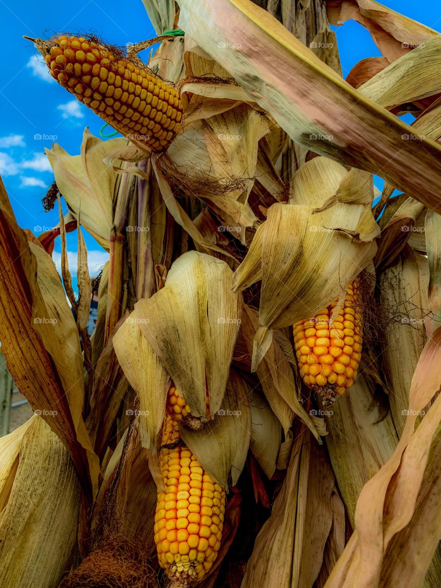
A gripper closing on the corn ear hanging down at pixel [115, 89] needs an opening of about 0.05 m.
The dried husk at pixel [194, 327] has a width of 0.07 m.
The real width of the corn cob at pixel [186, 512] is roughly 0.05 m.
